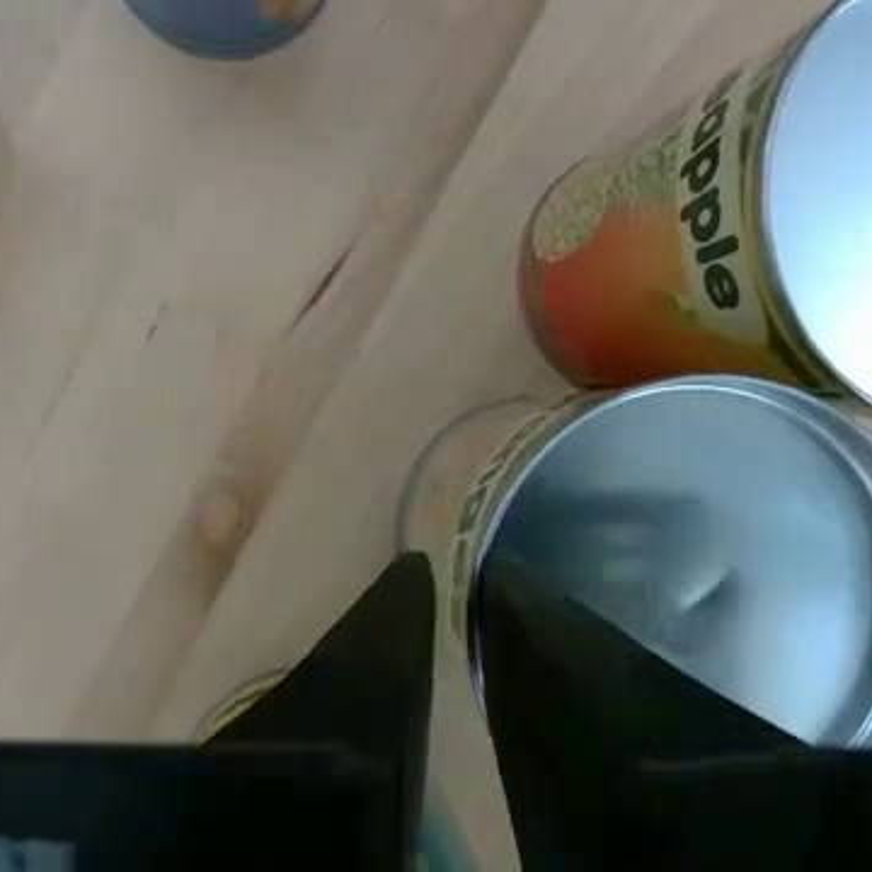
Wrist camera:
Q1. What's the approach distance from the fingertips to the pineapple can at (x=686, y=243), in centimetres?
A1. Approx. 3.3 centimetres.

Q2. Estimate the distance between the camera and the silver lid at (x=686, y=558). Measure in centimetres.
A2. Estimated at 11.0 centimetres.

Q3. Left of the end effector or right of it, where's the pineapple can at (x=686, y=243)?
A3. Right.

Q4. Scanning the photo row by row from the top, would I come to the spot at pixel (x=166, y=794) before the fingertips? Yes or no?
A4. No.

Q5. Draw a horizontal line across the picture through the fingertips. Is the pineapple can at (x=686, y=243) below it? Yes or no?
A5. No.

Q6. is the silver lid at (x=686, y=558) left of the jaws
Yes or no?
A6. no

